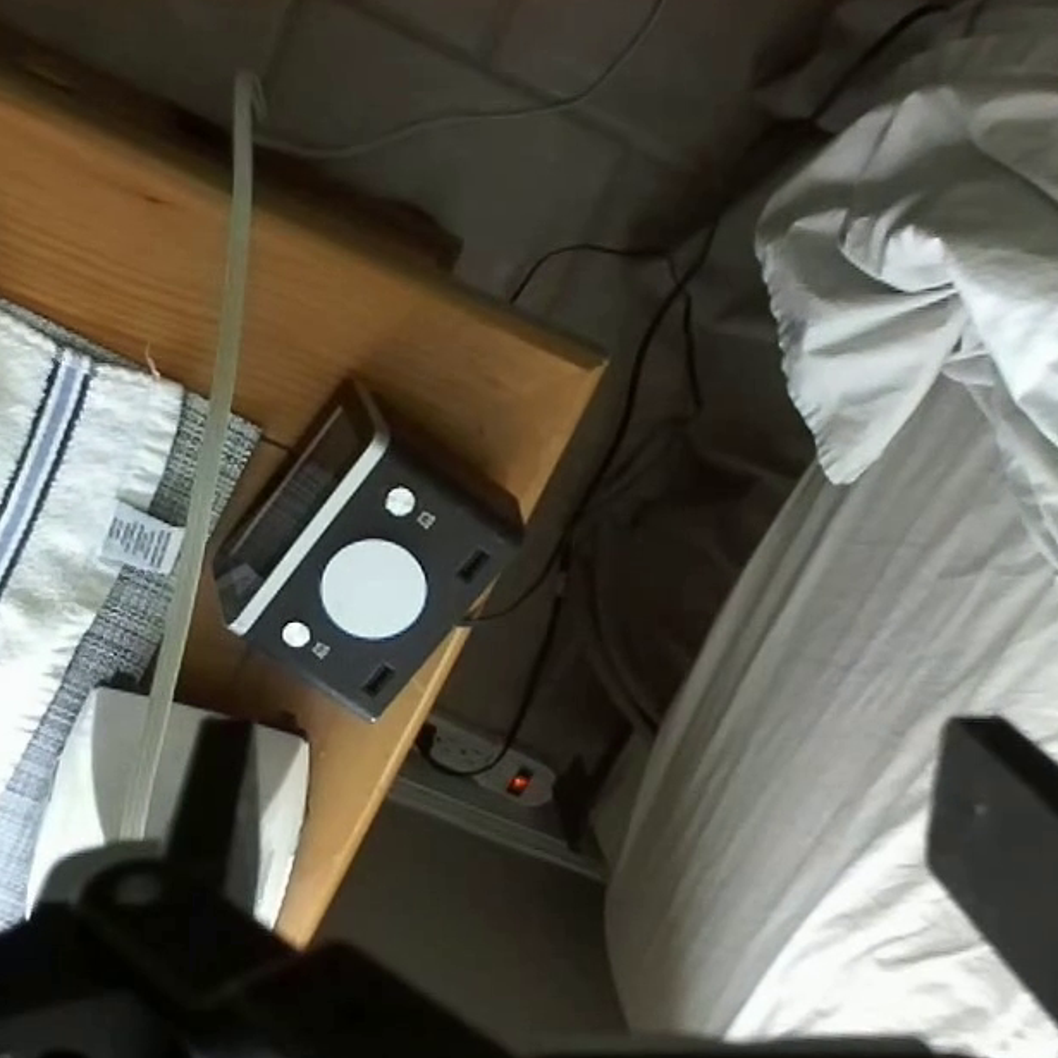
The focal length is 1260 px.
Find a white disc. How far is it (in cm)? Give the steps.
Pixel: (374, 585)
Endpoints: (320, 589), (427, 589)
Apparent size = 427 - 320 = 107 px
Actual size ≈ 4.0 cm
Distance = focal length · actual size / apparent size = 1260 · 4.0 / 107 = 47.1 cm
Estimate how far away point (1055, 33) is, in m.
0.564
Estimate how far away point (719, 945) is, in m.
0.699
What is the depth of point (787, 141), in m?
1.030
